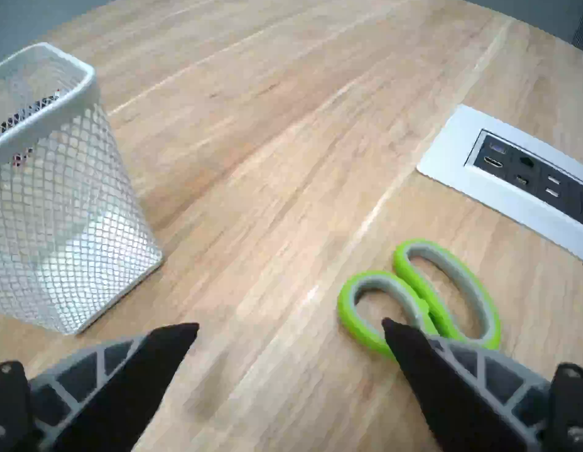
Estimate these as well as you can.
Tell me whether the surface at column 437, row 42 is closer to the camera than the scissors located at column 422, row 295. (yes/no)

No.

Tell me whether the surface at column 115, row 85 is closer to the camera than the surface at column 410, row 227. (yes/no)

No.

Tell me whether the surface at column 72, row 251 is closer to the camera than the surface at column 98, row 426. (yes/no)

No.

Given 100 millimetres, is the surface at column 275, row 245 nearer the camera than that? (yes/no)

No.

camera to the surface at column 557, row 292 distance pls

157 millimetres.

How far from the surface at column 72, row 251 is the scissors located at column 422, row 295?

165 millimetres.

